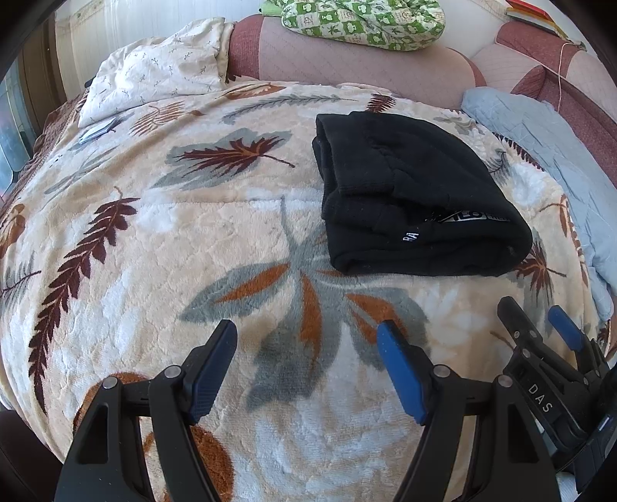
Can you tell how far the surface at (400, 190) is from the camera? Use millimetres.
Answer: 134 mm.
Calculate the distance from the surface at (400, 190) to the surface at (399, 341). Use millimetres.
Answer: 90 mm.
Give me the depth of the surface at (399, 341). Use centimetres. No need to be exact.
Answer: 9 cm.
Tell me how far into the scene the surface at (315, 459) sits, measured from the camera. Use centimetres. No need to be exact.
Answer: 9 cm.
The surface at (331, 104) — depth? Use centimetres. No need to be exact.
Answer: 35 cm.
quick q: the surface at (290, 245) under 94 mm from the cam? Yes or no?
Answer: No.
